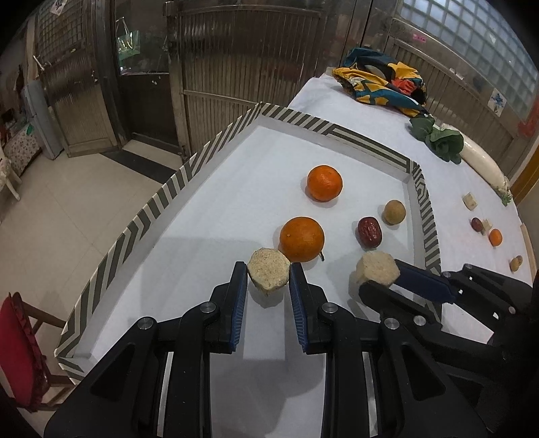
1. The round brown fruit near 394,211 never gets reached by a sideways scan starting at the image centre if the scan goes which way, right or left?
left
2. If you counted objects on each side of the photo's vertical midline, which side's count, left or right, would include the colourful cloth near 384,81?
right
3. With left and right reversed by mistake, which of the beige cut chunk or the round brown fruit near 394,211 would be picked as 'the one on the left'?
the round brown fruit
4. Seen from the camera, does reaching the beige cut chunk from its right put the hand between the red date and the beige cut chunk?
yes
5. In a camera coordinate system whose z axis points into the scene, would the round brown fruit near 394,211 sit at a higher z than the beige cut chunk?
yes
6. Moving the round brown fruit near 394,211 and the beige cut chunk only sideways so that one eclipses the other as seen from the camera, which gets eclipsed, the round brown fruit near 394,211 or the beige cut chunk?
the round brown fruit
